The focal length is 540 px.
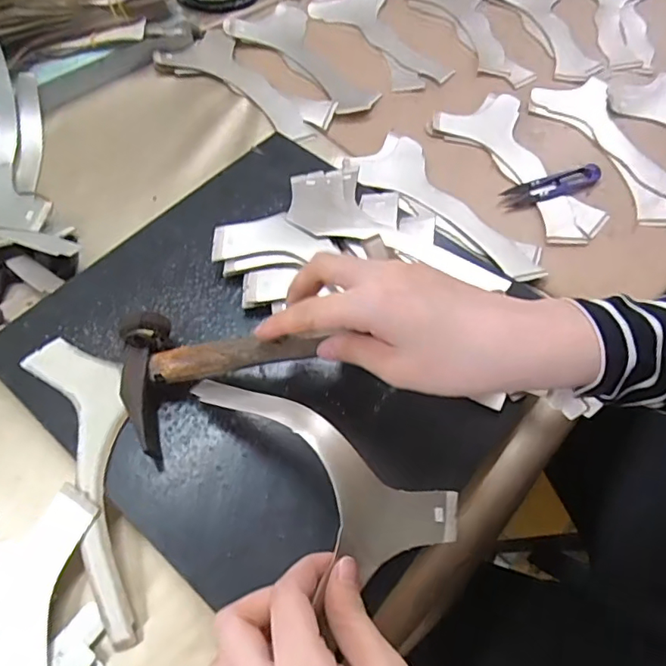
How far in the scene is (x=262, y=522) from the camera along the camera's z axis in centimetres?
31.3

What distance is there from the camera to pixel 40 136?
483 millimetres

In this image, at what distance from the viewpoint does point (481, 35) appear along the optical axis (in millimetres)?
602

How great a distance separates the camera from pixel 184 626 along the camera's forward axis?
0.308m

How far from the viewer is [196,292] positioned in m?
0.389

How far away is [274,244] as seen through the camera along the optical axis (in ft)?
1.283

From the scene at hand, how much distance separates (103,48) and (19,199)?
18.4 centimetres

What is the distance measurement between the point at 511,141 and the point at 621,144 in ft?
0.351

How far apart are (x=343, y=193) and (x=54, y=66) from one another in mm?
310

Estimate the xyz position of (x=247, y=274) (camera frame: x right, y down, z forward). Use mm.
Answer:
(-61, -42, 389)

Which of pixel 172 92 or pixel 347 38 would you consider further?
pixel 347 38

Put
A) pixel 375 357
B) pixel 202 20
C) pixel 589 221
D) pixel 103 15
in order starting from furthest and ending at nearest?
pixel 202 20, pixel 103 15, pixel 589 221, pixel 375 357

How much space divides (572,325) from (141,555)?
0.273 meters

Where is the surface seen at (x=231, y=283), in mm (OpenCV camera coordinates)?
(-74, -36, 394)

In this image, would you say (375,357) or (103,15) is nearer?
(375,357)

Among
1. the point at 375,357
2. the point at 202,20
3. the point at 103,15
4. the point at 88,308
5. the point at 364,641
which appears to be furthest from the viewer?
the point at 202,20

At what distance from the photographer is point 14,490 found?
336 millimetres

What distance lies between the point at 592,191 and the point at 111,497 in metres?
0.457

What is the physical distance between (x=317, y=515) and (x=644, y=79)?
56.2cm

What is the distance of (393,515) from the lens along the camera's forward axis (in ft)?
0.956

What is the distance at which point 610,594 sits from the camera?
416mm

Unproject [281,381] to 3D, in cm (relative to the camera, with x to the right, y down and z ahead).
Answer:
(-3.5, 3.3, 36.7)
